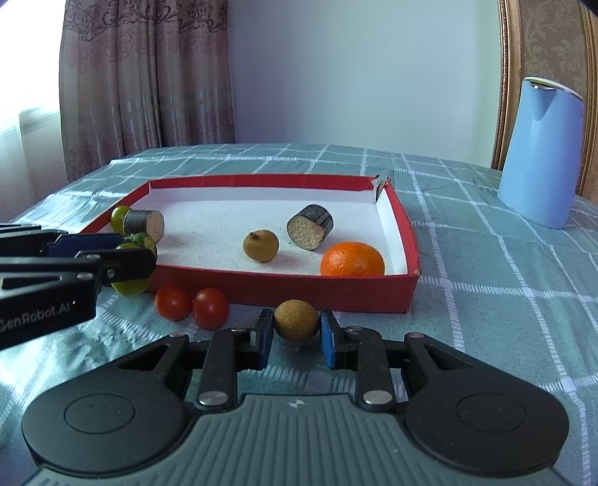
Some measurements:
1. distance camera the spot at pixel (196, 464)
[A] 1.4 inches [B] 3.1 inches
[A] 1.4 inches
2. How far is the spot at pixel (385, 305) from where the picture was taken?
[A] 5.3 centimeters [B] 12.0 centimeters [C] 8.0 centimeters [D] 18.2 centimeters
[D] 18.2 centimeters
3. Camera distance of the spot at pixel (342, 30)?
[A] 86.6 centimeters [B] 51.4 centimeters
[A] 86.6 centimeters
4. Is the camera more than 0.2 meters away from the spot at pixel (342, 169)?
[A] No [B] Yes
[B] Yes
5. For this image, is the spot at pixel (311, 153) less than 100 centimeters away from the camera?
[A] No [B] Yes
[B] Yes
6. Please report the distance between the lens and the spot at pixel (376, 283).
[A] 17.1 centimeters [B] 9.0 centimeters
[A] 17.1 centimeters
